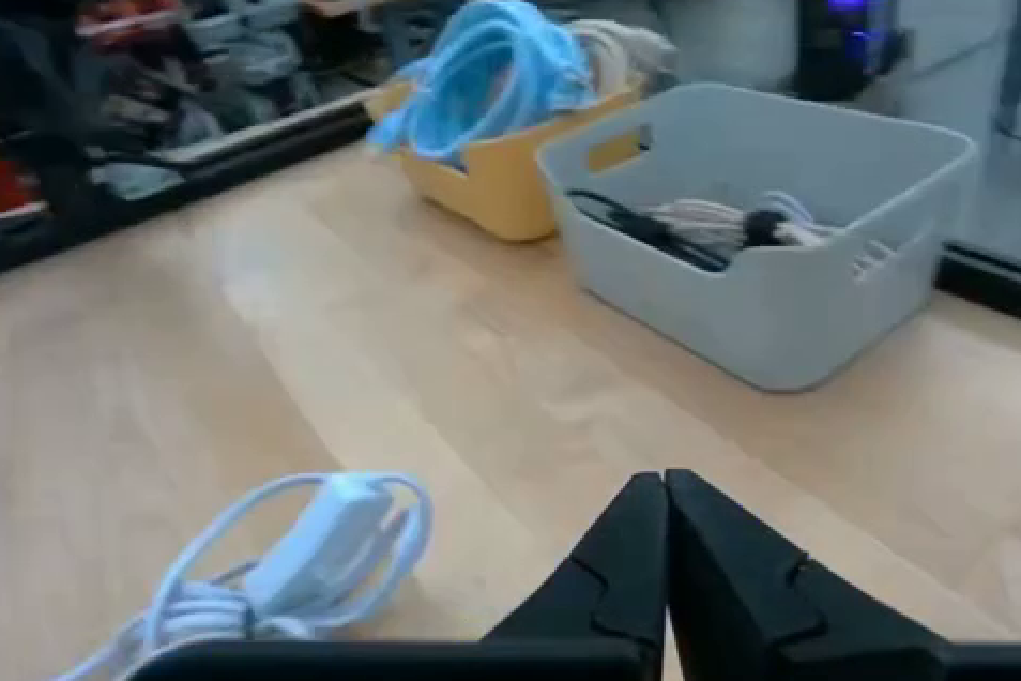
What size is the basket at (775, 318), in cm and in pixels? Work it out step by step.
Physical size: about 19.8 cm
Edges: (553, 198), (935, 275)
Apparent size = sqrt((935 - 553)^2 + (275 - 198)^2) = 390 px
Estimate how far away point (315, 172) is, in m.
0.673
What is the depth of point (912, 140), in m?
0.332
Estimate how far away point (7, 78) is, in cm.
44.7
